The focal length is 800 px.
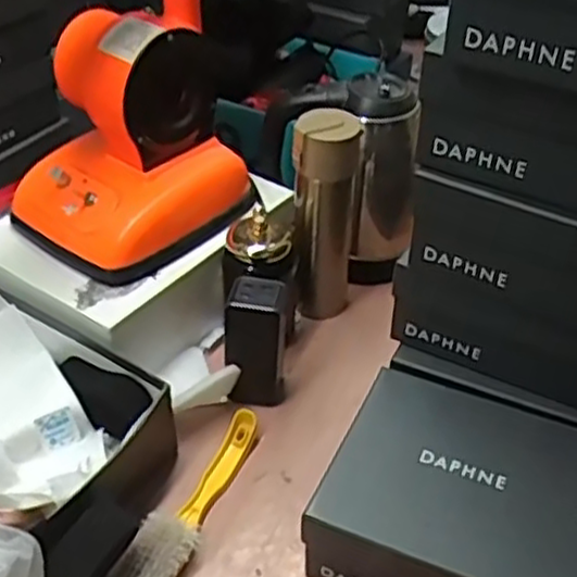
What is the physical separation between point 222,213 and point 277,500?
31.1cm

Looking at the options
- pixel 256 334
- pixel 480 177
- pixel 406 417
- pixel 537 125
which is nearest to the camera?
pixel 537 125

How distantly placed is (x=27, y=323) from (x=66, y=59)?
26.1cm

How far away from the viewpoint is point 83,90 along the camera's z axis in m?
0.787

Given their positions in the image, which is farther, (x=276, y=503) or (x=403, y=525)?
(x=276, y=503)

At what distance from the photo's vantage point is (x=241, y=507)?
723 mm

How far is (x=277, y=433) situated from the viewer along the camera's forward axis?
2.623ft

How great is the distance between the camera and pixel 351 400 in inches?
33.69

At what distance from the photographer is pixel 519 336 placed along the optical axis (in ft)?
2.181

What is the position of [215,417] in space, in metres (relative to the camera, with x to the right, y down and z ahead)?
(-0.074, 0.132, 0.809)

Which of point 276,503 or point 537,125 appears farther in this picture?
point 276,503

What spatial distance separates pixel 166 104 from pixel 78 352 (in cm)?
25.5

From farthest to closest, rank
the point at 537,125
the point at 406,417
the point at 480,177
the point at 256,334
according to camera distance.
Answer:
the point at 256,334 → the point at 406,417 → the point at 480,177 → the point at 537,125

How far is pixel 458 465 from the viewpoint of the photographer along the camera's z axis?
0.640 meters

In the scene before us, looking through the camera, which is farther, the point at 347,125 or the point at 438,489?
the point at 347,125

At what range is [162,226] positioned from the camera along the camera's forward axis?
804mm

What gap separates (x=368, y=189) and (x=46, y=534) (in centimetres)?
53.1

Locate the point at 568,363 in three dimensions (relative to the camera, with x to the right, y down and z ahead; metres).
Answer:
(0.234, 0.063, 0.659)

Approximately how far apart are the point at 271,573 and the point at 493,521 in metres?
0.197

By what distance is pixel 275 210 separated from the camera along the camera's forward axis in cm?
88.7

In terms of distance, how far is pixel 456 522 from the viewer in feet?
1.973

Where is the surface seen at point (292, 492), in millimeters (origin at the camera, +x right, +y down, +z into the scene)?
(4, 194, 750)

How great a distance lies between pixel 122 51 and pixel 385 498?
1.521 feet
